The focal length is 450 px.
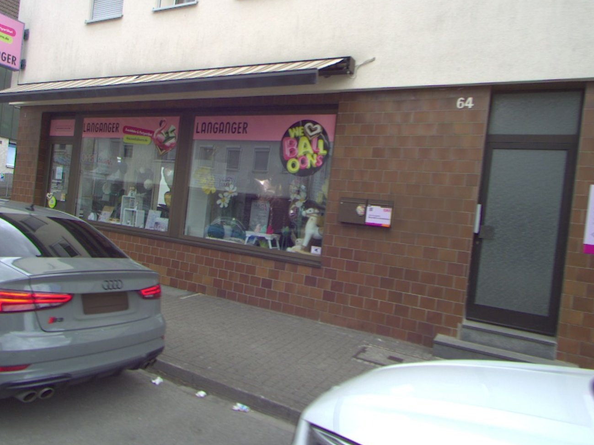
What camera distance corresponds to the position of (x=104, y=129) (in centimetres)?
851

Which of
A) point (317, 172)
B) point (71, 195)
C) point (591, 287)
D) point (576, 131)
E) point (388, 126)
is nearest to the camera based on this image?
point (591, 287)

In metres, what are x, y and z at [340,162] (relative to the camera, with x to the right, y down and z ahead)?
(0.59, -0.79, 6.28)

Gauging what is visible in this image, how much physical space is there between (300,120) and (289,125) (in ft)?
0.65

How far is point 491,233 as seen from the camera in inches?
221

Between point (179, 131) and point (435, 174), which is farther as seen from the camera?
point (179, 131)

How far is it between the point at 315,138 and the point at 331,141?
0.26m

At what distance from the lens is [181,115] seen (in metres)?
7.71

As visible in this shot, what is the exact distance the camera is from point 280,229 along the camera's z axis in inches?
335

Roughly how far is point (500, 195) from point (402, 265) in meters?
1.40

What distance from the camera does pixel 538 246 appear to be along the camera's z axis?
214 inches

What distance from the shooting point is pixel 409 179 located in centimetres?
586

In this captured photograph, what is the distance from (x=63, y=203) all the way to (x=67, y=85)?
7.71 feet

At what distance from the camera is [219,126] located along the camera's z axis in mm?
7361

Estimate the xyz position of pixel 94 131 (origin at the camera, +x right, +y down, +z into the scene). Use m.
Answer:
(-4.02, -1.75, 8.68)

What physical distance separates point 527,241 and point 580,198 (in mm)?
718

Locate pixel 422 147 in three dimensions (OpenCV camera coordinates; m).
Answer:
(1.56, -0.91, 5.83)

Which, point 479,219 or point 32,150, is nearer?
point 479,219

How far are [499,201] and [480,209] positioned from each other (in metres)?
0.26

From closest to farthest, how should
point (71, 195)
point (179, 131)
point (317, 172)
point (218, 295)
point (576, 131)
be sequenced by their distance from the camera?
point (576, 131), point (317, 172), point (218, 295), point (179, 131), point (71, 195)

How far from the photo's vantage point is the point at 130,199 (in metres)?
8.87

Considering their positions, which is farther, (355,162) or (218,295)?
(218,295)

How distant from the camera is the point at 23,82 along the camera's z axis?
9.43m
